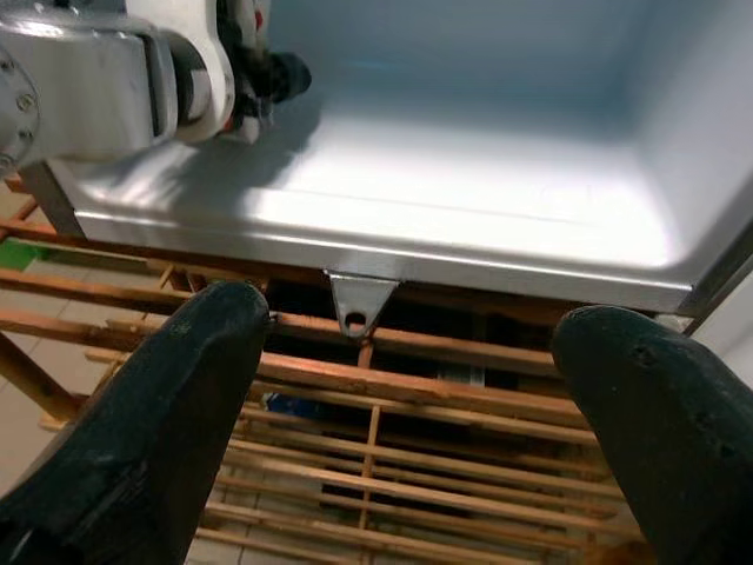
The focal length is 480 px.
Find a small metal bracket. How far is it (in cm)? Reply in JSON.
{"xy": [357, 308], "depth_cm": 26.9}
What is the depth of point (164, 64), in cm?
20.1
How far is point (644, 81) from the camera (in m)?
0.300
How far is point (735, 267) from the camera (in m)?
0.215
